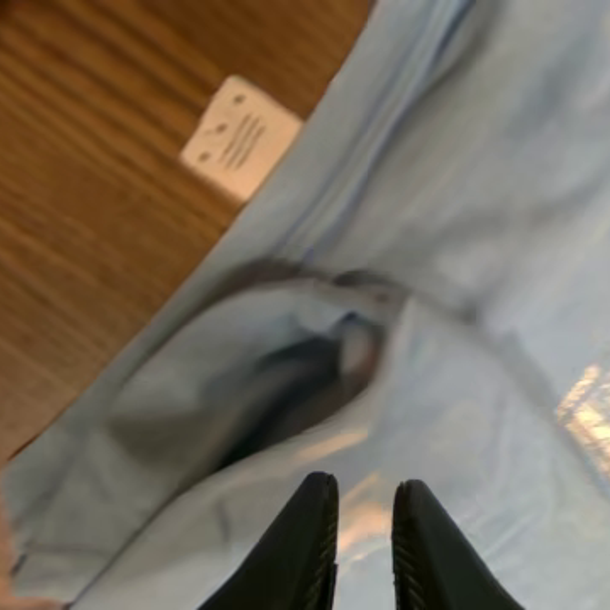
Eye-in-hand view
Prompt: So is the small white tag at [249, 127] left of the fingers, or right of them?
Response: left

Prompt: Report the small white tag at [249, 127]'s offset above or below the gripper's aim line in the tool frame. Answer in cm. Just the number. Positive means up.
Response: 5.1

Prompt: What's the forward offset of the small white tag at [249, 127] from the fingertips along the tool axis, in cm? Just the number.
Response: 8.1

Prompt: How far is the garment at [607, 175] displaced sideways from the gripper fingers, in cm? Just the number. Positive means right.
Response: 7.0

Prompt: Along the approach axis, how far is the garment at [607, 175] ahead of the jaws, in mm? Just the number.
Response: 91

